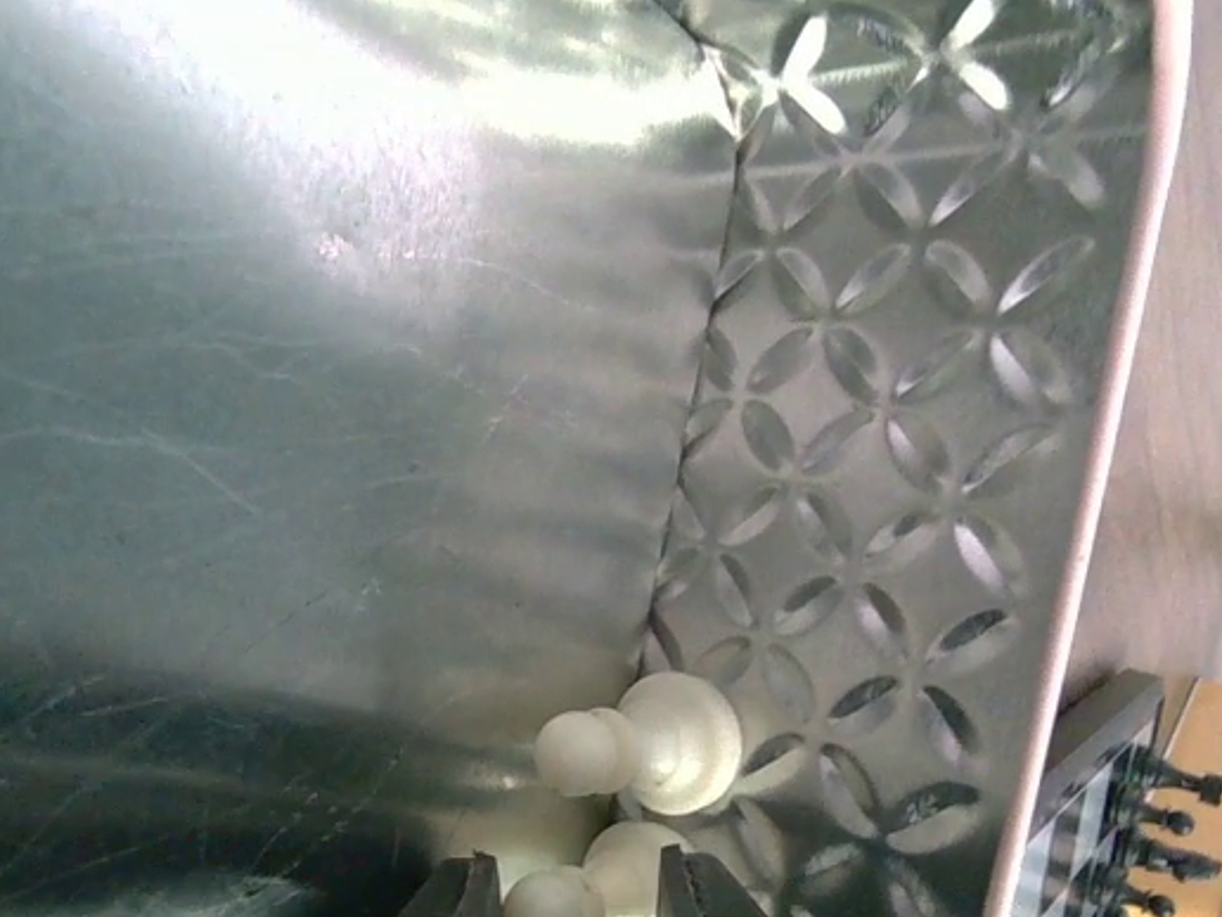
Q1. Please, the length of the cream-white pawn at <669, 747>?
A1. about 2.3 cm

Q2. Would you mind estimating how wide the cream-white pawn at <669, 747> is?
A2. about 1.3 cm

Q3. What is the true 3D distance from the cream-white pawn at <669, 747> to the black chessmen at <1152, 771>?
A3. about 30.3 cm

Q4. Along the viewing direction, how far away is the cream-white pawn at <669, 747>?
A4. about 10.3 cm

